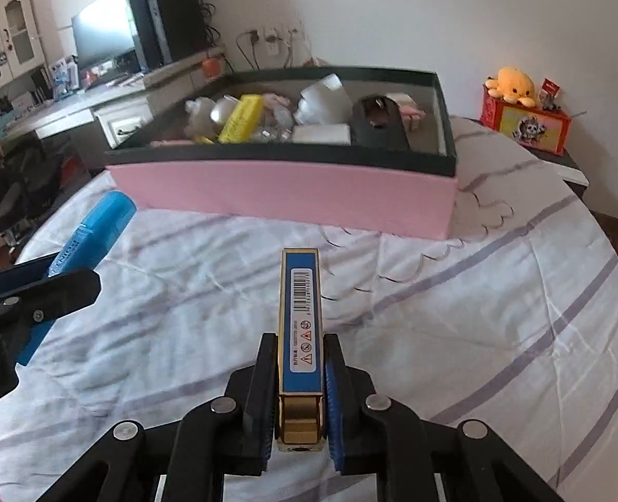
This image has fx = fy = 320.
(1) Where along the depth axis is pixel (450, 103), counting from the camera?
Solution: about 111.5 cm
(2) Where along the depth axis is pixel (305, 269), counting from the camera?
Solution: about 12.3 cm
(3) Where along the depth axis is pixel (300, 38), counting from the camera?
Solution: about 110.0 cm
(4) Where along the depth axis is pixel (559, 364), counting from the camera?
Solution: about 11.9 cm
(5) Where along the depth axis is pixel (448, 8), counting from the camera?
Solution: about 84.7 cm
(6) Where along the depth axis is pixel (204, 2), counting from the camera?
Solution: about 104.4 cm
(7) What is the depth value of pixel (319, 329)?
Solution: about 10.5 cm
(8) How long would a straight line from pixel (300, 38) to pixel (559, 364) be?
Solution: about 135.7 cm
